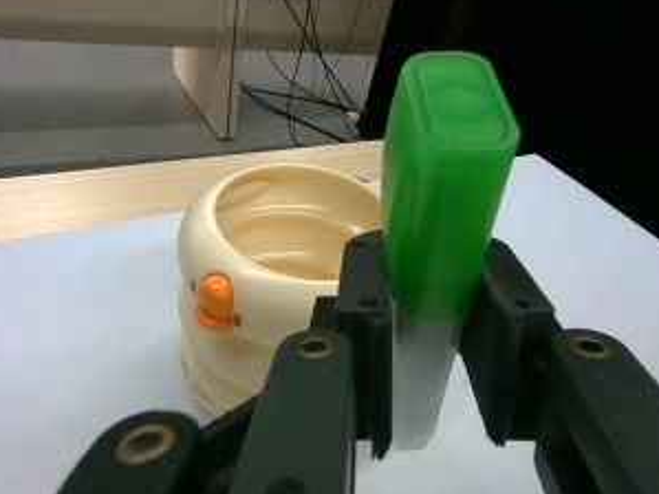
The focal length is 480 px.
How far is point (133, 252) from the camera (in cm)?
29.9
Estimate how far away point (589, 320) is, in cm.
36.5
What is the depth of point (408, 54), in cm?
144.8
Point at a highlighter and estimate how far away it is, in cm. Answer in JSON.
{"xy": [452, 131], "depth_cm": 7.2}
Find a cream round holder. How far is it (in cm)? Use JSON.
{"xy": [272, 221], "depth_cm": 24.7}
